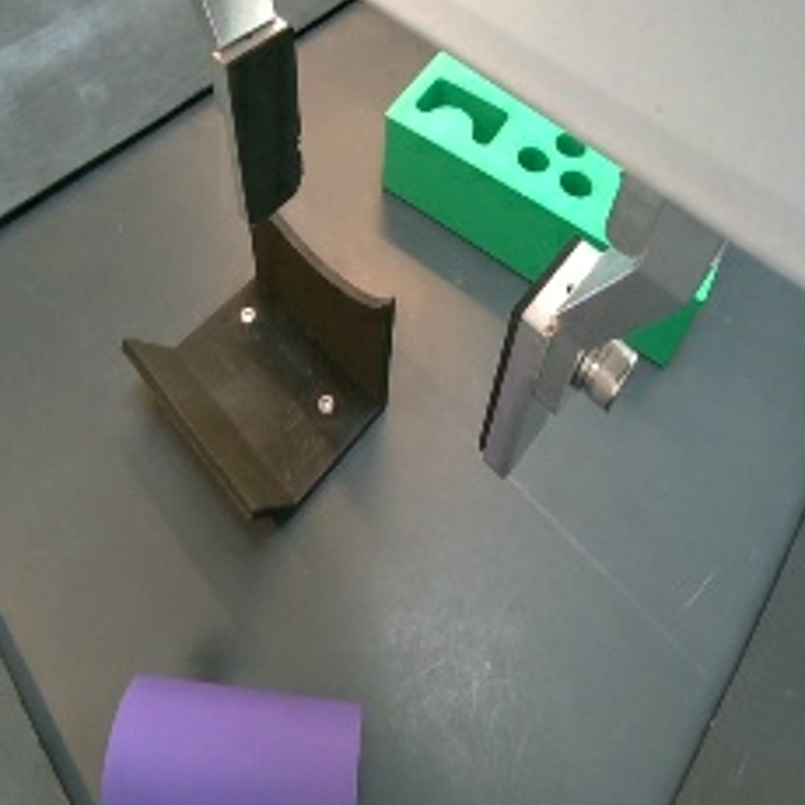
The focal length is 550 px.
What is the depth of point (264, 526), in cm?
30.9
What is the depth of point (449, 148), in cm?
37.7
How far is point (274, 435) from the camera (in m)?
0.327
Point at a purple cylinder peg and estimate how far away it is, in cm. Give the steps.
Position in the image: (194, 768)
Edges: (106, 756), (356, 787)
Size in pixels = sqrt((356 - 106)**2 + (787 - 756)**2) = 252 px
Real size ~ 9.8 cm
Depth = focal length * real size / size in pixels = 550 * 9.8 / 252 = 21.4 cm
